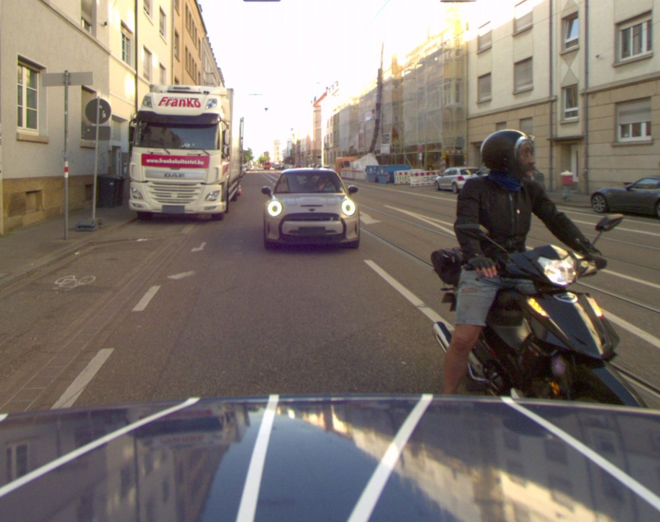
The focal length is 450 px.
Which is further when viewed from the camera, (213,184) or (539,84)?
(539,84)

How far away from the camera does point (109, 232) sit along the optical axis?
396 inches

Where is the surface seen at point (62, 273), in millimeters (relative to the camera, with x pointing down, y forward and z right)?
(200, 6749, -4164)

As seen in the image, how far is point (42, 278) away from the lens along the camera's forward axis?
634cm

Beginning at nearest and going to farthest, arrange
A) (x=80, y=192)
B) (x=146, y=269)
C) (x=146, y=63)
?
(x=146, y=269) < (x=80, y=192) < (x=146, y=63)

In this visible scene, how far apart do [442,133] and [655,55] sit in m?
14.6

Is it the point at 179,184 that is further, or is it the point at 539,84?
the point at 539,84

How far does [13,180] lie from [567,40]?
23784mm

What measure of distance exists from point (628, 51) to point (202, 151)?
62.5 feet

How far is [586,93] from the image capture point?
66.9 feet

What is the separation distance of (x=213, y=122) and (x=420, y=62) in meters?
27.8

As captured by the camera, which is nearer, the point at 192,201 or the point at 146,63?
the point at 192,201

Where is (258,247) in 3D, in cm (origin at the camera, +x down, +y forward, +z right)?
(-28, 901, -146)

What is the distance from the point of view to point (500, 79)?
27046 mm

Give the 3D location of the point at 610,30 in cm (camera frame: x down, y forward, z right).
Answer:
(-957, 1882, 1158)

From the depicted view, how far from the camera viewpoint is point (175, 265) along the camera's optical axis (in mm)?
7446

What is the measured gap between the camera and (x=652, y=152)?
58.9 feet

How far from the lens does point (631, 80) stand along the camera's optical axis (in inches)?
716

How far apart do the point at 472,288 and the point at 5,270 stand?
269 inches

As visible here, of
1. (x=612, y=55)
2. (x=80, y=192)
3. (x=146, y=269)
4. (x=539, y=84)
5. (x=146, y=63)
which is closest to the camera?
(x=146, y=269)

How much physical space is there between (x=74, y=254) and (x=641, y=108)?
807 inches

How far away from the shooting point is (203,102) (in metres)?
10.9

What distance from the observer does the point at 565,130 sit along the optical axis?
22.4m
